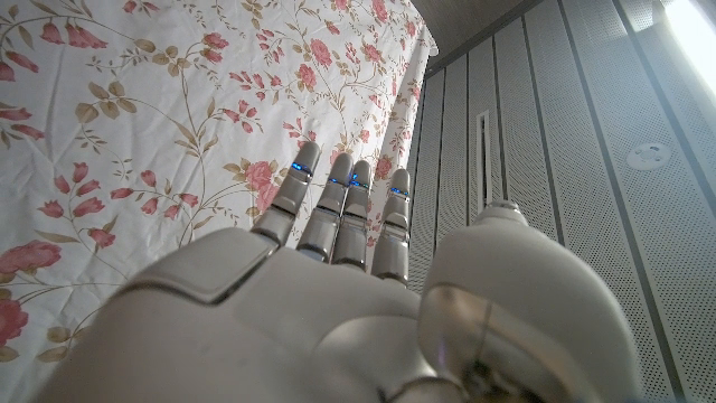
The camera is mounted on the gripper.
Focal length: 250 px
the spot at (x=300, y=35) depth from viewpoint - 599 millimeters
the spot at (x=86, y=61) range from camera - 337 millimeters
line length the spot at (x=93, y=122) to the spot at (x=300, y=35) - 440 millimeters
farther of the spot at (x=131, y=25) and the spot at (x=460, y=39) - The spot at (x=460, y=39)
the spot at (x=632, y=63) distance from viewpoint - 1106 millimeters
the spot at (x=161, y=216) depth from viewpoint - 367 millimeters
